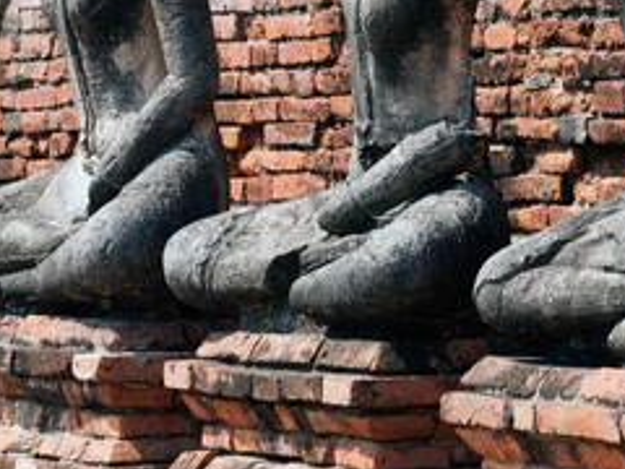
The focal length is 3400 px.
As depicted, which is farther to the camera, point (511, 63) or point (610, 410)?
point (511, 63)

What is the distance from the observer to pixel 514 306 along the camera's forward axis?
670 centimetres

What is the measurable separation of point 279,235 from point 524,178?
0.87 meters

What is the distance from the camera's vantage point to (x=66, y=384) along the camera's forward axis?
8170mm

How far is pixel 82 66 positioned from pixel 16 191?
1.29 ft

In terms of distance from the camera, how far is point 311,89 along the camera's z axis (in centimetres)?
900

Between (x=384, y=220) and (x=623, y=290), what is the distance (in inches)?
37.3

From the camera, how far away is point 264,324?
7600 mm

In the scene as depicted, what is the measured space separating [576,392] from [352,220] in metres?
1.05

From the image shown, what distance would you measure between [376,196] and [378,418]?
0.51 metres

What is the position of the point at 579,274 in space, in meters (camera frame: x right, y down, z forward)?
(0.52, 0.08, 6.60)

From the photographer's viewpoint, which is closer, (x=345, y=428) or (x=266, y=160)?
(x=345, y=428)

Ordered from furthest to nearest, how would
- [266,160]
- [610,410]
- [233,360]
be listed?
[266,160] → [233,360] → [610,410]

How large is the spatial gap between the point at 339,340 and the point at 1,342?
1419 mm

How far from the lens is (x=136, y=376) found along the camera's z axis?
26.3 ft

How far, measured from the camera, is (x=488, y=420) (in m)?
6.63

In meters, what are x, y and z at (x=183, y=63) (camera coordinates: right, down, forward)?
(-0.31, -0.41, 8.25)

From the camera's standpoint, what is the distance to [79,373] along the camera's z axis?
26.4 feet

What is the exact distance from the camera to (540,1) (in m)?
8.18

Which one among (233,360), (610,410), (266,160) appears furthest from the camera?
(266,160)

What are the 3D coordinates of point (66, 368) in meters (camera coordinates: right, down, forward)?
(-0.59, 0.32, 8.13)

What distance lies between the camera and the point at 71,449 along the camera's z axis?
26.8 feet

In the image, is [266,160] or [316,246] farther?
[266,160]
